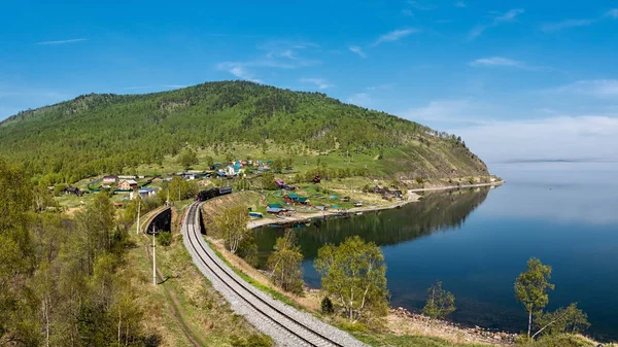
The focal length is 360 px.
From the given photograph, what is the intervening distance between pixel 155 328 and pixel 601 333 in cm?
6422

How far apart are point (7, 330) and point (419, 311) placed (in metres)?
59.0

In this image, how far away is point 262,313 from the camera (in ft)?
122

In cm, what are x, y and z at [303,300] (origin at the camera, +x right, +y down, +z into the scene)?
(-71, 1580, 4544)

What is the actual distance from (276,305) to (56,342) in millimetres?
19581

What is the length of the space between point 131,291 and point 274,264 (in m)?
31.2

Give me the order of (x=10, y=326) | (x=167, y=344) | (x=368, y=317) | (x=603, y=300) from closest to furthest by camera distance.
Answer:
(x=10, y=326) < (x=167, y=344) < (x=368, y=317) < (x=603, y=300)

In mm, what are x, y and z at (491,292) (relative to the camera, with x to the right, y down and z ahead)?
(36622, 23933, 73000)

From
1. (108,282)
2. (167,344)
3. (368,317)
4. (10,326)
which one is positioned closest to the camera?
(10,326)

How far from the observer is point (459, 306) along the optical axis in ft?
219

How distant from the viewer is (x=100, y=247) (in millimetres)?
54500

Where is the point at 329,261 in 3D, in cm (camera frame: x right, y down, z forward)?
(310, 1351, 5622)

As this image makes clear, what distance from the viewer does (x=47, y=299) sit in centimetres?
3034

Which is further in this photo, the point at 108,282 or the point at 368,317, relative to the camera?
the point at 368,317

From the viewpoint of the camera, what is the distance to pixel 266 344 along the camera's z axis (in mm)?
29391

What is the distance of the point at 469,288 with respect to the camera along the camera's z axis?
7544 centimetres

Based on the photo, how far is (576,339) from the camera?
1863 inches

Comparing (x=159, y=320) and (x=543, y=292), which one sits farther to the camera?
(x=543, y=292)

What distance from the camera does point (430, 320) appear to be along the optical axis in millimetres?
57406

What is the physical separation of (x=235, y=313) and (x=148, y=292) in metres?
13.6

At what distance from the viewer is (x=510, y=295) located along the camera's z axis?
235 ft

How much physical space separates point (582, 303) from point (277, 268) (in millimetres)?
56772

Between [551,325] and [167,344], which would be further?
[551,325]
